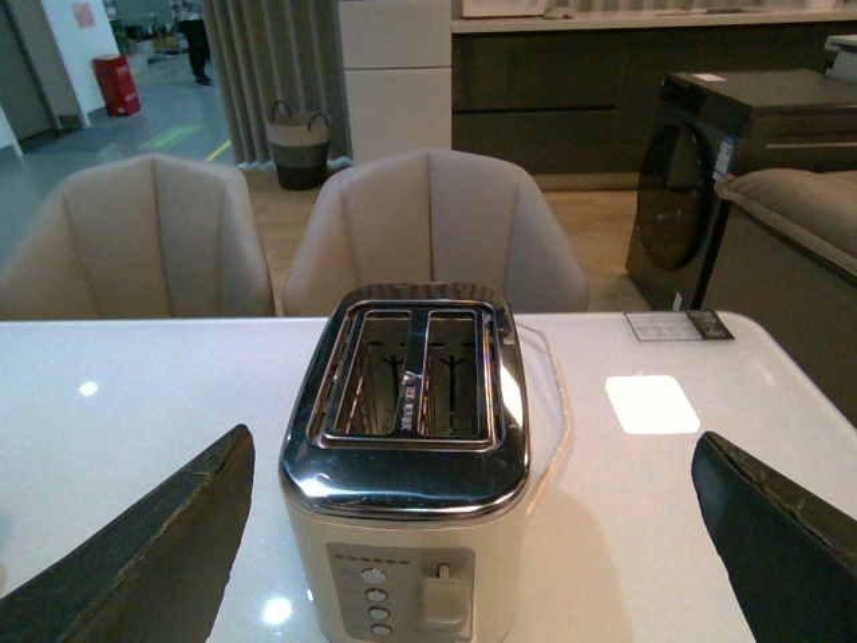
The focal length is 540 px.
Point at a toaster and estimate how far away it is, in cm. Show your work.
Location: (406, 454)
Endpoints: (280, 462), (529, 462)
Apparent span = 529 - 280 = 249 px
True span ≈ 14.4 cm
Depth = focal length * true span / apparent span = 540 * 14.4 / 249 = 31.2 cm
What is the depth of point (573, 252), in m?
0.875
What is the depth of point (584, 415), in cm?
60.8
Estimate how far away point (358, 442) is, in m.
0.316
